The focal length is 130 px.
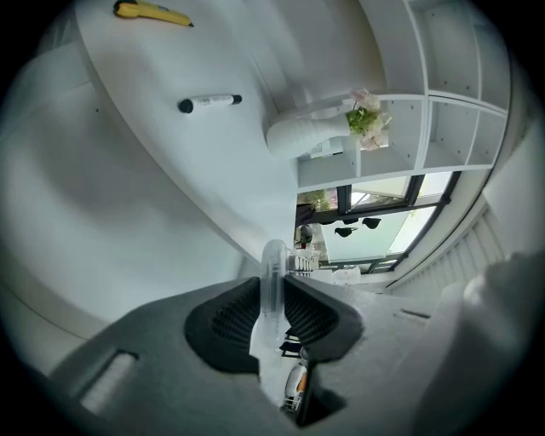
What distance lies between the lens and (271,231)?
0.842 feet

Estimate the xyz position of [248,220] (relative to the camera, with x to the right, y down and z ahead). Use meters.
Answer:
(-0.034, 0.008, 0.191)

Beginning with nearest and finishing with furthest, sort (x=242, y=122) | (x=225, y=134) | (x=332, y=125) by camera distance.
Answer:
(x=225, y=134) < (x=242, y=122) < (x=332, y=125)

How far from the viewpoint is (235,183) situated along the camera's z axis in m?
0.175

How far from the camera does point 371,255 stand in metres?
2.223

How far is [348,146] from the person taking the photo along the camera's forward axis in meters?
0.425

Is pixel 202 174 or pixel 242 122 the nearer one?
pixel 202 174

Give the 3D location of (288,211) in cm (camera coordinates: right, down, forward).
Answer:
(5.2, -0.9, 38.1)

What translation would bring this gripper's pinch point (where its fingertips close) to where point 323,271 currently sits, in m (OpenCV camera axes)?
(0.946, 0.980, 2.023)

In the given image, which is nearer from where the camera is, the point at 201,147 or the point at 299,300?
the point at 299,300

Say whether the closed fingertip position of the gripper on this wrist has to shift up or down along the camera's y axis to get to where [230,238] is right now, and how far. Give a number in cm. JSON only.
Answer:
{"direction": "up", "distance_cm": 2.5}

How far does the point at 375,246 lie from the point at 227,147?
8.921ft

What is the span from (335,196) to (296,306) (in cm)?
156.4

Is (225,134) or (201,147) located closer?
(201,147)

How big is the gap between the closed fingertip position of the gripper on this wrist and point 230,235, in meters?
0.076

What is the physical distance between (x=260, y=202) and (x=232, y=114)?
0.536 feet

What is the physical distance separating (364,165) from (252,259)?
1.789ft

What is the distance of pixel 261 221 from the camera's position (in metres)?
0.228

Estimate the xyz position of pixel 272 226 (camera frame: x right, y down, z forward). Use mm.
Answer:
(4, 26, 267)

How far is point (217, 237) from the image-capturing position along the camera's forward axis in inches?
11.19

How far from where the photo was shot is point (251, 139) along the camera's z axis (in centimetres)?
23.4

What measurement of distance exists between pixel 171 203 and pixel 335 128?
0.375 m

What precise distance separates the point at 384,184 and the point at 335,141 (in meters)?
1.127

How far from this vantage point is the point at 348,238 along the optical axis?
186.2 cm

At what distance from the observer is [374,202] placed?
1270mm

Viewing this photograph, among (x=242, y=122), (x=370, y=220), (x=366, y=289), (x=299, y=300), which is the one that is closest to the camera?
(x=299, y=300)

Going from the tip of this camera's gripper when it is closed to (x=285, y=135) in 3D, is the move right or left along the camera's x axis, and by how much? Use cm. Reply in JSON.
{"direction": "right", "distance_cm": 2.7}
